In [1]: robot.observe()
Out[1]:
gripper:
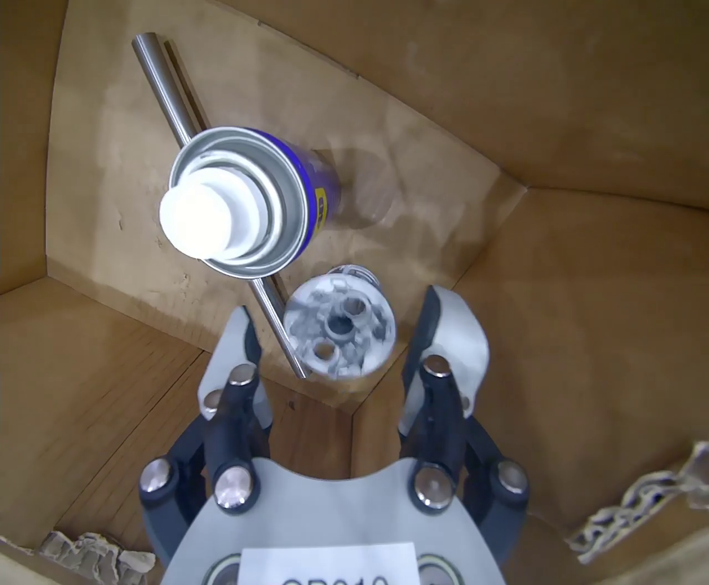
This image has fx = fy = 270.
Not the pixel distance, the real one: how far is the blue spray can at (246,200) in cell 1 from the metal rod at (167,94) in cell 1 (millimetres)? 128 millimetres
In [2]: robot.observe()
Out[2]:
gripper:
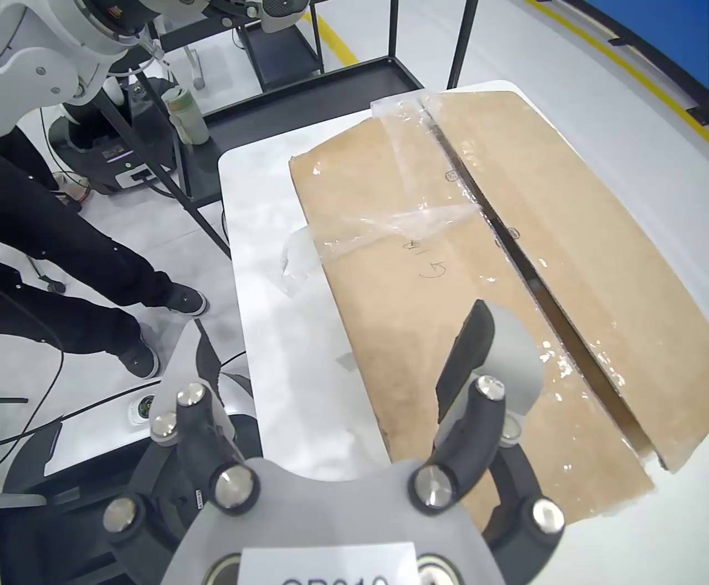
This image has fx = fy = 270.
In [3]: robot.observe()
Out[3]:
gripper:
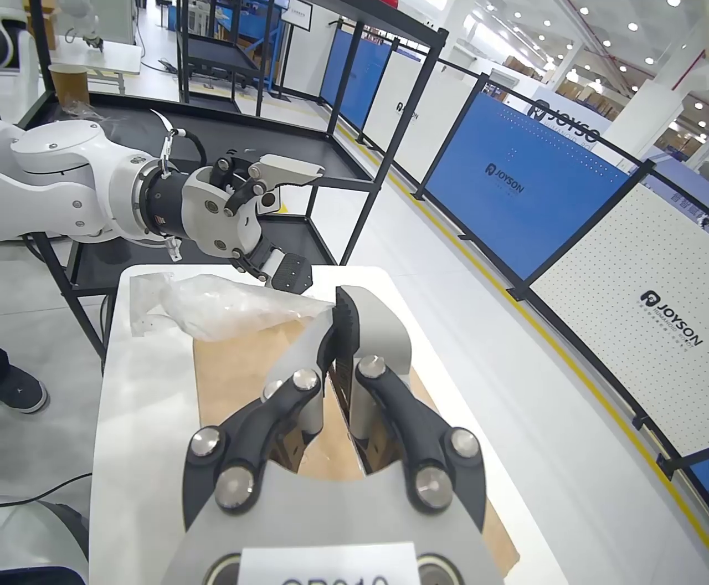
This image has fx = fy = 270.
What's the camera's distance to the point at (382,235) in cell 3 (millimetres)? 2033 millimetres
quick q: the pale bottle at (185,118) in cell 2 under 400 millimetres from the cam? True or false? False
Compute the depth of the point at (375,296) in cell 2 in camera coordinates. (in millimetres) 182 millimetres
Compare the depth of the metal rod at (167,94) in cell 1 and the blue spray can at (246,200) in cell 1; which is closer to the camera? The blue spray can
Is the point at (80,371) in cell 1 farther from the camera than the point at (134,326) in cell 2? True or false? False
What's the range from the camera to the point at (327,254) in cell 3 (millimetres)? 933 millimetres
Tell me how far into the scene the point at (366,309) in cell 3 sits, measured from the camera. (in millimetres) 98 millimetres
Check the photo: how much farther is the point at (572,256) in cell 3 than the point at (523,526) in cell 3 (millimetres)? 1410 millimetres
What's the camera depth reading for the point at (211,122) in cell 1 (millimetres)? 151 millimetres
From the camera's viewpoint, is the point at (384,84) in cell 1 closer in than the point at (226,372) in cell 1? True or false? False
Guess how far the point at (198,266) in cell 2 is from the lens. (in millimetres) 1150 millimetres
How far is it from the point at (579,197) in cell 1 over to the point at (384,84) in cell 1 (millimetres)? 108 millimetres
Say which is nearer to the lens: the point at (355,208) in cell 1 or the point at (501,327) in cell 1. The point at (501,327) in cell 1
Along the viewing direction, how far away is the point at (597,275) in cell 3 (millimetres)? 1722 millimetres
